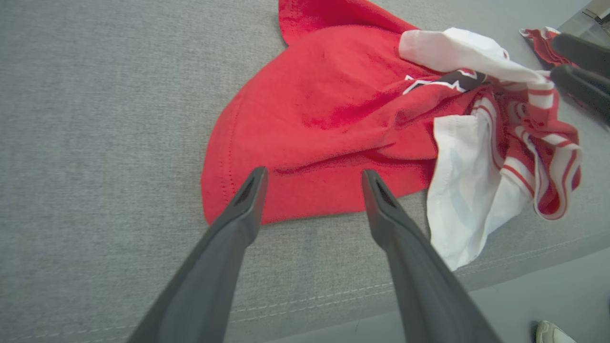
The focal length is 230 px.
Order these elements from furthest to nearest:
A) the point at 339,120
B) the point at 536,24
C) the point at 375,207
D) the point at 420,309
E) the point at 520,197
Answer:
the point at 536,24 → the point at 520,197 → the point at 339,120 → the point at 375,207 → the point at 420,309

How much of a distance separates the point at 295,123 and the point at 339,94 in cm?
3.6

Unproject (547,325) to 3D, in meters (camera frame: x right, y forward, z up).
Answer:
(0.611, 0.531, -0.406)

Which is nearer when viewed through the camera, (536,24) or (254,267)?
(254,267)

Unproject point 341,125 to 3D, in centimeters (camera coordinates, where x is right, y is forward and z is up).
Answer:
(2.5, 15.7, 2.7)

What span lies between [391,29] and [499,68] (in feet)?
0.31

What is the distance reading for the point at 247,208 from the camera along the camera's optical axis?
0.254 ft

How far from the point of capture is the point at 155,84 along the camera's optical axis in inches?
5.92

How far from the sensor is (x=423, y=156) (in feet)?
0.56

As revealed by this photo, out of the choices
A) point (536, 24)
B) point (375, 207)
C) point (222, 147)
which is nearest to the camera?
point (375, 207)

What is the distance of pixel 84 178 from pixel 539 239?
38.6 cm

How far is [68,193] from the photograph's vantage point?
0.12 meters

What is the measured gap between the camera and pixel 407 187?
0.18 meters

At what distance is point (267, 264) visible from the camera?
14.4 centimetres

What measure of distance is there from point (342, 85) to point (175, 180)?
4.83 inches

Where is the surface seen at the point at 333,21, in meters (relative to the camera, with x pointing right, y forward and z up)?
(0.026, 0.202, 0.127)

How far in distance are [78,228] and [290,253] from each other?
11.8 cm

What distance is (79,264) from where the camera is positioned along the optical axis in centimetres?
11.4

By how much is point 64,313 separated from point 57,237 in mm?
39

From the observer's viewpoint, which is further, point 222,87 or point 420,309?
point 222,87

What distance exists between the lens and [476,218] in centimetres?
19.1

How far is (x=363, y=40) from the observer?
0.19 m

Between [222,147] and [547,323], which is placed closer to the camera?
[222,147]
